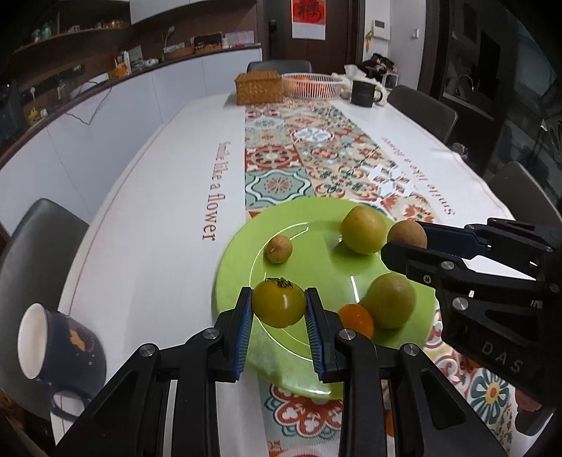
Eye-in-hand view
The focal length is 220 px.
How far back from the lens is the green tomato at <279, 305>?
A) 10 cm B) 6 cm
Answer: A
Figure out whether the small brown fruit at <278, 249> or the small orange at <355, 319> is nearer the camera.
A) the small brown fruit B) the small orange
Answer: B
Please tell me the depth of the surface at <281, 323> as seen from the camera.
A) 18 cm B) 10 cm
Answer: B
